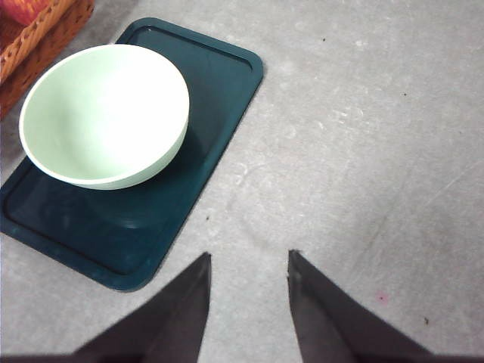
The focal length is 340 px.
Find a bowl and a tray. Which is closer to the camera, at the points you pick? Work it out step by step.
Bowl: pixel (103, 124), depth ≈ 32.8 cm
Tray: pixel (113, 236), depth ≈ 29.6 cm
Compare the depths: 29.6 < 32.8
Closer to the camera: tray
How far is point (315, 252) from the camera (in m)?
0.293
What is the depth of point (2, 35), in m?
0.382
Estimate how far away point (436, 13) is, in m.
0.399
